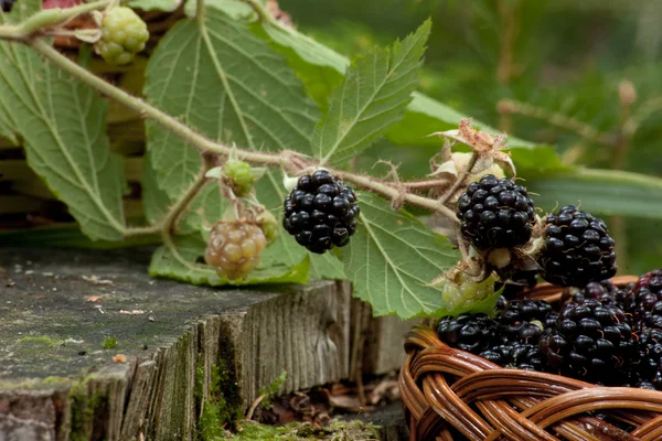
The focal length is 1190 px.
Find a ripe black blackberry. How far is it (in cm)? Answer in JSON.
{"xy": [588, 341], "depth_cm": 27.0}
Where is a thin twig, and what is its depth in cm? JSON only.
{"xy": [222, 148], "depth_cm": 31.5}
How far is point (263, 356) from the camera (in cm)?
31.6
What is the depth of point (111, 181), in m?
0.369
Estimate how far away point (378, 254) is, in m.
0.316
